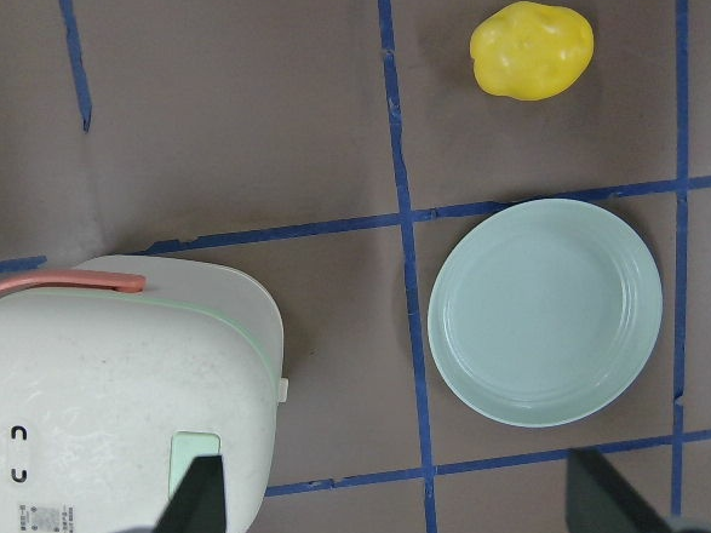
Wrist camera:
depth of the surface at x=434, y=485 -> 528 millimetres.
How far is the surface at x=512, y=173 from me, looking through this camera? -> 467 millimetres.
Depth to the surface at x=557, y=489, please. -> 536 millimetres.
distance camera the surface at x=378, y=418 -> 511 millimetres.
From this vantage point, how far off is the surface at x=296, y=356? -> 493 millimetres.
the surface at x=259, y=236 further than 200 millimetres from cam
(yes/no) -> Yes.
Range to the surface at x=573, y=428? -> 523 millimetres.
